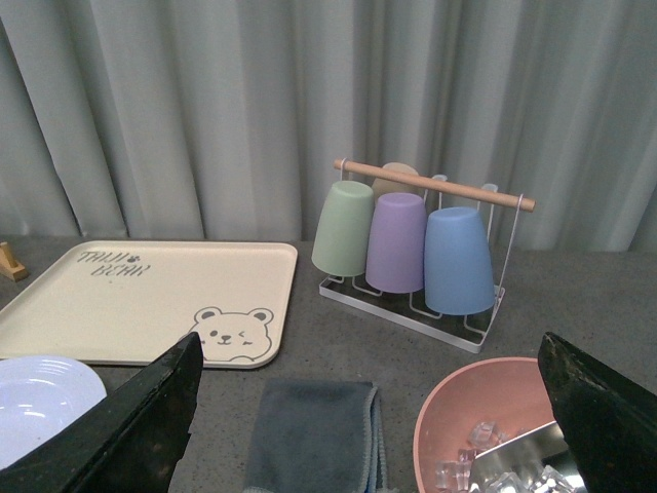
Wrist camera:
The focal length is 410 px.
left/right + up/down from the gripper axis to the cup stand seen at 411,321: Right: 9.7 centimeters / down: 27.3 centimeters.
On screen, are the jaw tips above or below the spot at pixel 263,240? Below.
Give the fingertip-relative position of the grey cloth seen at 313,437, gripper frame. Left: 2.3 centimeters / down: 27.3 centimeters / forward: 16.8 centimeters.
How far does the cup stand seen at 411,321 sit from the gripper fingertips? 44.3 centimeters.
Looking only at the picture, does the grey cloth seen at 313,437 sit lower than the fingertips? Yes.
